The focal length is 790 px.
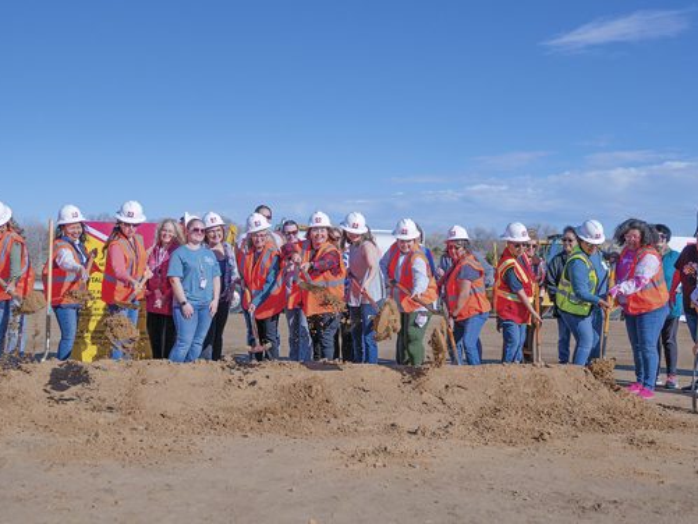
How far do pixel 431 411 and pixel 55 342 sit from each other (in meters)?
9.13

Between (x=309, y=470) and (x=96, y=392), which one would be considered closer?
(x=309, y=470)

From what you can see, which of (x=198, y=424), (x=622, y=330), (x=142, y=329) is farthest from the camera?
(x=622, y=330)

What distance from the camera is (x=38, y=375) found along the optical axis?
7.32 meters

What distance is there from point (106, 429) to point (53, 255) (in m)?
3.37

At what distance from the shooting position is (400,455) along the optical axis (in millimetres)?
5700

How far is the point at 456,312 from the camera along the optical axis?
8560mm

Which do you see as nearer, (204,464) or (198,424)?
(204,464)

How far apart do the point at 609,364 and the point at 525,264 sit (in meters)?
2.11

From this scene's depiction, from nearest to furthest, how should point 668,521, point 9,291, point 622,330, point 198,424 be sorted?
1. point 668,521
2. point 198,424
3. point 9,291
4. point 622,330

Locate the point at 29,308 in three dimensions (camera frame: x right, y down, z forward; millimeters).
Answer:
(-3260, 478, 8216)

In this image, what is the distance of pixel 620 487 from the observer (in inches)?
199

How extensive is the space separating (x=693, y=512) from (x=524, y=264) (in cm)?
494

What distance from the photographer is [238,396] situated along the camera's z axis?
7.08m

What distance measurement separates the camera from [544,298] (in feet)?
55.1

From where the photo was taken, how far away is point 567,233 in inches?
396

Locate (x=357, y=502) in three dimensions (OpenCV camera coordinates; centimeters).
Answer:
(5, 143, 469)

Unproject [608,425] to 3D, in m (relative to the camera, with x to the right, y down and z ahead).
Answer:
(2.23, 1.41, 6.71)

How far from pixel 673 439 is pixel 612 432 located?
49 centimetres

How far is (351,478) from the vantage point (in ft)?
17.0

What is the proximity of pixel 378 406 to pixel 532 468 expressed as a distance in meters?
1.80

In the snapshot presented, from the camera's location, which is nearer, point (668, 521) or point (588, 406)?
point (668, 521)

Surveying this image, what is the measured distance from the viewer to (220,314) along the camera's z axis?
9.18 meters
